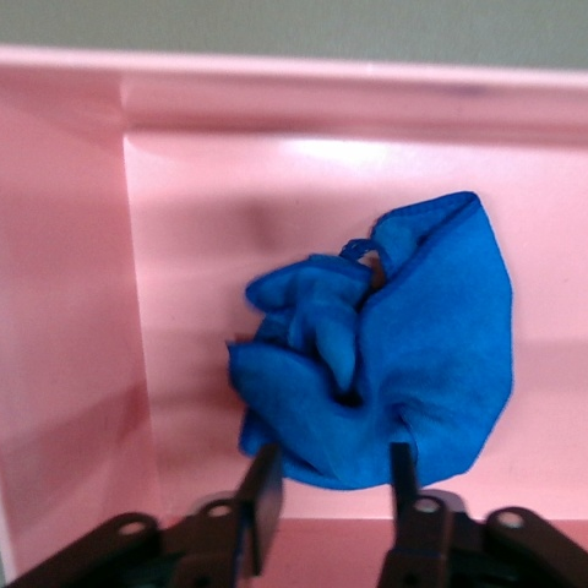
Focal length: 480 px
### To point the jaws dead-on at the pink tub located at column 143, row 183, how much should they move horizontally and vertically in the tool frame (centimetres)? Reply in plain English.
The alignment correction needed for the pink tub located at column 143, row 183 in the end effector's frame is 9.5 cm to the left and 10.6 cm up.

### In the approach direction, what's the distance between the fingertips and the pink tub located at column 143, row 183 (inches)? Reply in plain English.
The remaining forward travel before the fingers are even with the pink tub located at column 143, row 183 is 3.0 in.

